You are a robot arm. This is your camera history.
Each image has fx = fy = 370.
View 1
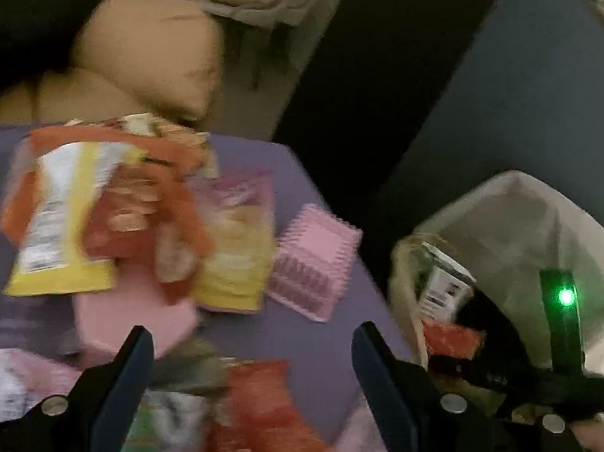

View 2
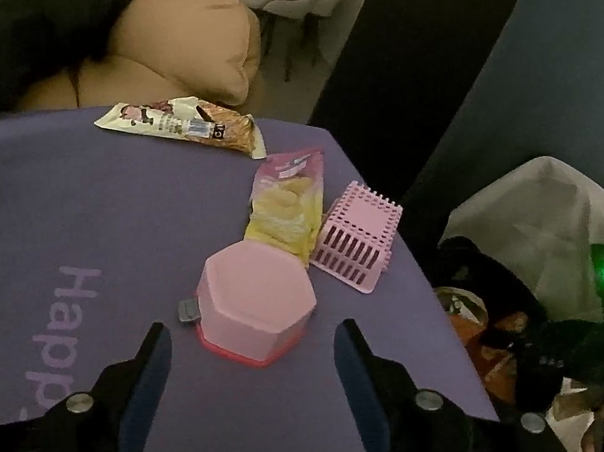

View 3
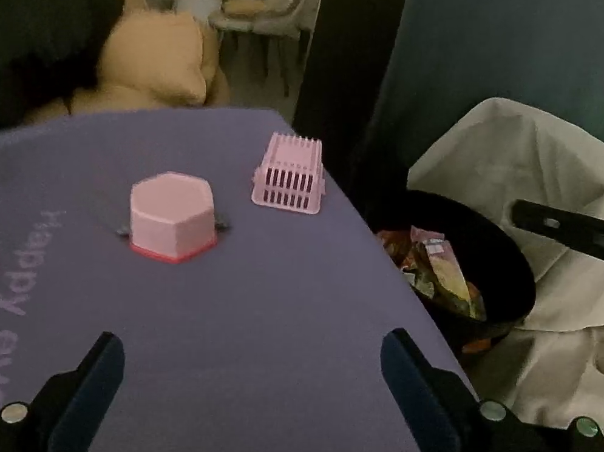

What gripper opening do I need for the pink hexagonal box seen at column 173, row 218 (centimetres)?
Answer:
5.9
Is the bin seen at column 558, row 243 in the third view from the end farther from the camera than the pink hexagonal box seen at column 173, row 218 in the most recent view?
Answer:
yes
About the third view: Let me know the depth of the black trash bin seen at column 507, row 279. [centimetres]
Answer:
36.1
